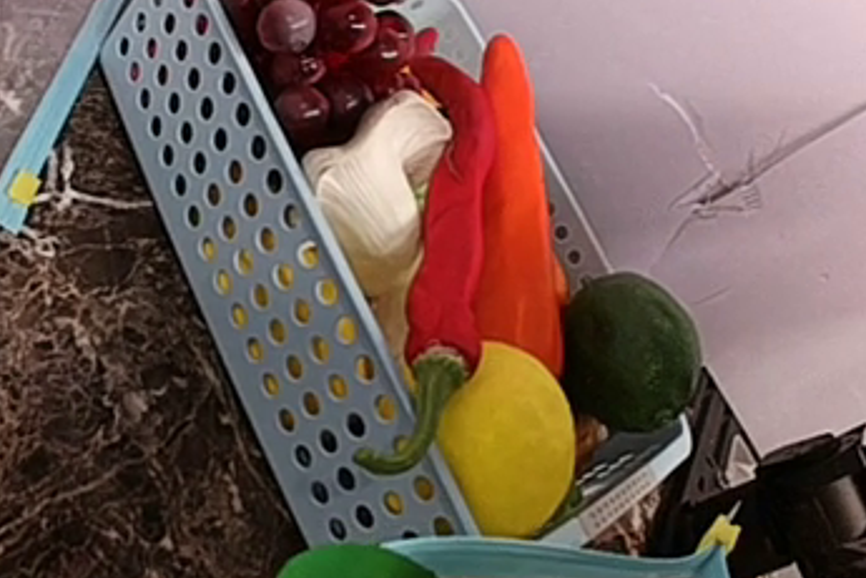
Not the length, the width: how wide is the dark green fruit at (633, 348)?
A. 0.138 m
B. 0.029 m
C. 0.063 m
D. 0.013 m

C.

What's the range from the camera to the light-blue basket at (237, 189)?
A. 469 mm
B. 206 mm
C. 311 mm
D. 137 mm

C.

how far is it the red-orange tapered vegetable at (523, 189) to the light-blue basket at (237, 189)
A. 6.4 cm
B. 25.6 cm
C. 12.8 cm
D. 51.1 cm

C.

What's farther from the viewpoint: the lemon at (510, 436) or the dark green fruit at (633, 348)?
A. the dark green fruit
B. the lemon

A.

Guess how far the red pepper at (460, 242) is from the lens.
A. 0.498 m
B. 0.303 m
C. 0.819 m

B.

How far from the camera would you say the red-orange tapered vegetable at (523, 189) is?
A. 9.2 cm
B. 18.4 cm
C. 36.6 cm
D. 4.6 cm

C.

